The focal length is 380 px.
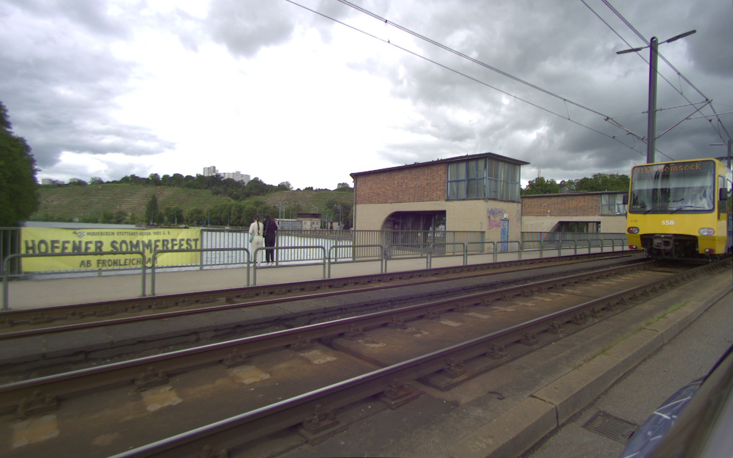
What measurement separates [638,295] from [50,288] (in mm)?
11916

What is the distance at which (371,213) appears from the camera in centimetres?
2873

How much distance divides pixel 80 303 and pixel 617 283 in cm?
1152

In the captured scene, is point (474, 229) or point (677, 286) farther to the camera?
point (474, 229)

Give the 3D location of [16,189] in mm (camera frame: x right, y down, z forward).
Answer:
(-58123, -5640, 63773)

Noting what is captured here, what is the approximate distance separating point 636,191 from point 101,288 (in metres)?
17.0

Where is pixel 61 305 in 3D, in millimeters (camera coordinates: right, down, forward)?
(-5298, 1378, 6692)

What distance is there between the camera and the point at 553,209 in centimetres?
4492

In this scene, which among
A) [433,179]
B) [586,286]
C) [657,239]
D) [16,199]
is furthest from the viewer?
[16,199]

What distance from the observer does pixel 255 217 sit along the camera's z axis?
11975 mm

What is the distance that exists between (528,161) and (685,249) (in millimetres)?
10893

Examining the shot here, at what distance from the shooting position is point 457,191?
22.9 metres

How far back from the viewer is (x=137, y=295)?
7.66 metres

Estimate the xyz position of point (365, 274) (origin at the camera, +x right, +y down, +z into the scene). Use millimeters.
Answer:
(102, 1439, 11322)

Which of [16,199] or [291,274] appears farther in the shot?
[16,199]

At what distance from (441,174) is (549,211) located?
27.8 metres

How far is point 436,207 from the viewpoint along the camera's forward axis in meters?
24.0

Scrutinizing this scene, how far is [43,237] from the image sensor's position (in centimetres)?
888

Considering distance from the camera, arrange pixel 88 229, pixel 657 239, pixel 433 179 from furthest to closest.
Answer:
pixel 433 179, pixel 657 239, pixel 88 229

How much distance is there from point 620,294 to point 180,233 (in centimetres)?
1073

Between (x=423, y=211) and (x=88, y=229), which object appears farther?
(x=423, y=211)

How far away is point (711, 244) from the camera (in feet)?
39.6

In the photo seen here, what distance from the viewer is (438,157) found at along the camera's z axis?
80.9 ft
